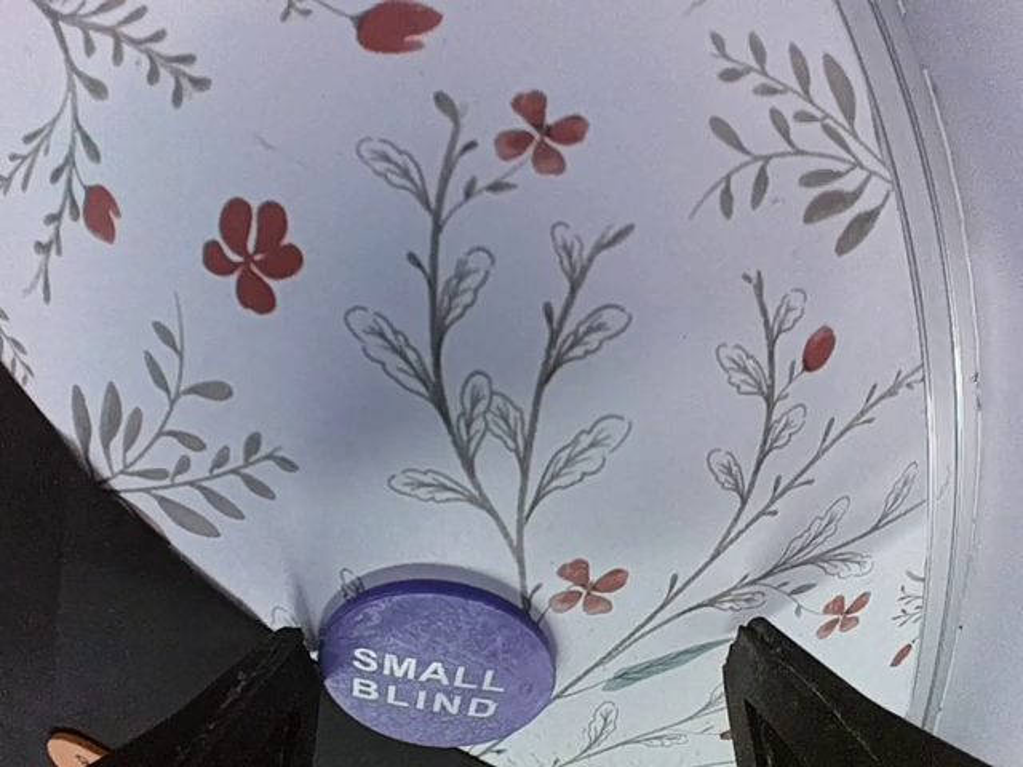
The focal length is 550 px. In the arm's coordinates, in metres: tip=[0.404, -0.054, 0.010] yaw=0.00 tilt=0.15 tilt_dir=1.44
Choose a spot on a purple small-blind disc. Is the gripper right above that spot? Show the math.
Purple small-blind disc: at (438, 663)
Where the gripper would land: (521, 655)
Gap right in the image ~ -0.016 m
Gap up in the image ~ -0.002 m
Image right, in the arm's axes = (cos(yaw), sin(yaw)) = (cos(0.00), sin(0.00)) = (1.000, 0.000)
Image up, in the arm's axes = (-sin(yaw), cos(yaw)) = (0.000, 1.000)
Move = gap right * image right + gap up * image up = -0.016 * (1.000, 0.000) + (-0.002) * (0.000, 1.000) = (-0.016, -0.002) m
New position = tip + move = (0.404, -0.054) + (-0.016, -0.002) = (0.388, -0.056) m
Length of the move = sqrt((-0.016)**2 + (-0.002)**2) = 0.016 m
Lined up (within 0.02 m)? 0.016 < 0.02, so yes
